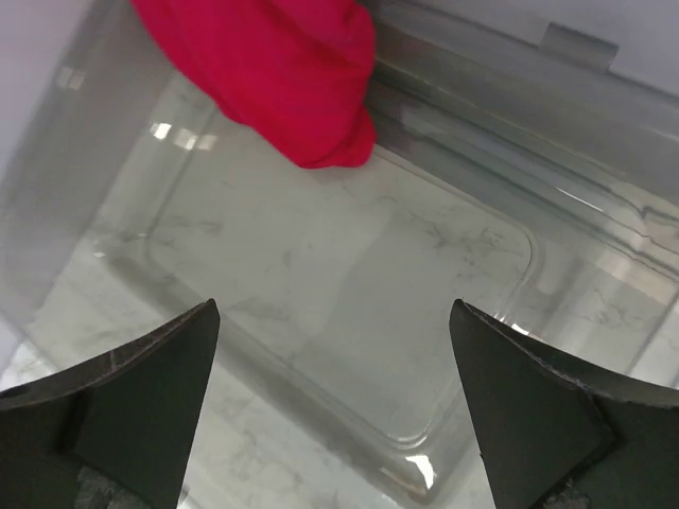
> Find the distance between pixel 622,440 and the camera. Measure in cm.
6.1 cm
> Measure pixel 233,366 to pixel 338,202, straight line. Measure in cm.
15.7 cm
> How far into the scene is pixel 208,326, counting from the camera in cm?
14.1 cm
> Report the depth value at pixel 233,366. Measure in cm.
33.6 cm
